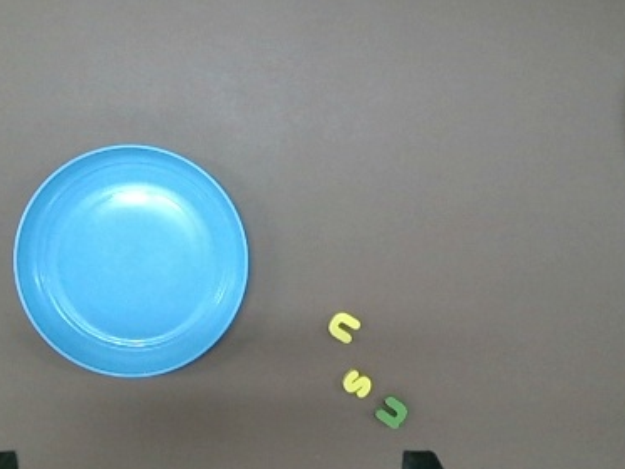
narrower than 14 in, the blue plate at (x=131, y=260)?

yes

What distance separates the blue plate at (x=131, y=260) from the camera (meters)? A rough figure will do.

0.57

